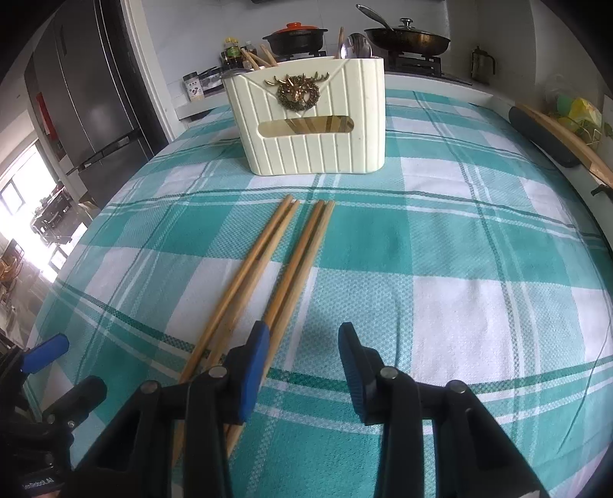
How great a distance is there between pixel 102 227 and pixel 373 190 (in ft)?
1.355

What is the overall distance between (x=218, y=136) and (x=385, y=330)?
466 millimetres

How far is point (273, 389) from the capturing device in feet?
0.395

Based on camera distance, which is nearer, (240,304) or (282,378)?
(282,378)

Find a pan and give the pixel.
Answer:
(410, 36)

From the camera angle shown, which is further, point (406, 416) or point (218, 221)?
point (218, 221)

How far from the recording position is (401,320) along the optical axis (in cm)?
13.4

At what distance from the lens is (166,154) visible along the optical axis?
0.424 m

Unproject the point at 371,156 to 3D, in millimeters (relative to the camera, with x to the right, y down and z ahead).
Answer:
(71, -112, 218)

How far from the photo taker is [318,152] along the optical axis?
0.224m

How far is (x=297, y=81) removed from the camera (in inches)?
6.44

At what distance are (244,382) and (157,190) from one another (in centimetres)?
35.3

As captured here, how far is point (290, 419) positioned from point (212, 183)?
278 mm

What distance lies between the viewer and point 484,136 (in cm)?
28.4

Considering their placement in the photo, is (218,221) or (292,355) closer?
(292,355)

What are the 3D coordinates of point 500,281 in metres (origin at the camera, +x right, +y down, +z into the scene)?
(0.152, 0.013, 0.132)

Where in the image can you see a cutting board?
[566, 149]

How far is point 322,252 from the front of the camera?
177 millimetres

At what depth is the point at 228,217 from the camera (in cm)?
22.6
